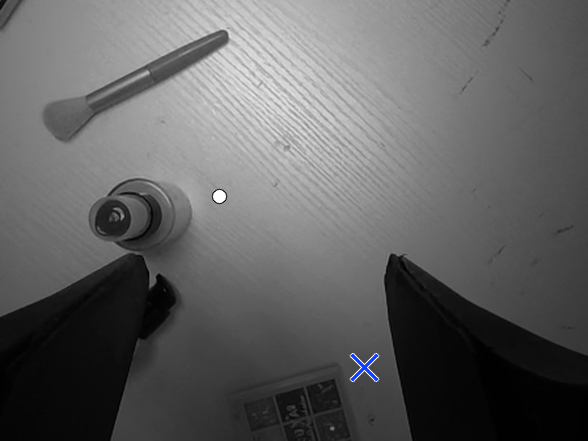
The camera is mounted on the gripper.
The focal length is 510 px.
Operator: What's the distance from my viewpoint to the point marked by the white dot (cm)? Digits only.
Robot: 30.5
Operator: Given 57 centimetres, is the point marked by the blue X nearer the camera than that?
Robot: Yes.
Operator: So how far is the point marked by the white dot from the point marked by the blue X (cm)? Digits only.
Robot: 13.5
